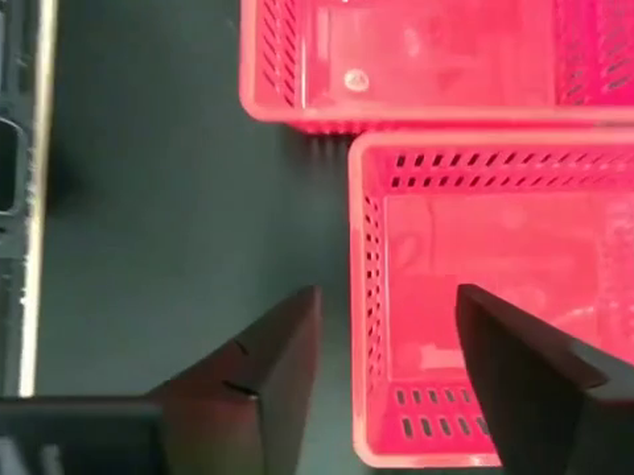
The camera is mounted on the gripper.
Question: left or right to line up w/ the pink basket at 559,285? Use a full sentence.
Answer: From the hand's current position, the pink basket at 559,285 is to the right.

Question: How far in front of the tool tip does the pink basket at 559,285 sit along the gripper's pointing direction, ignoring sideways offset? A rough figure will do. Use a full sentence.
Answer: The axial distance from the jaws to the pink basket at 559,285 is 0.08 m.

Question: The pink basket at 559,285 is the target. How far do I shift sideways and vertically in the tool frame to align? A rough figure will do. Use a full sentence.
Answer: The sideways and vertical offset from the gripper's axis to the pink basket at 559,285 is 0.08 m to the right and 0.04 m down.

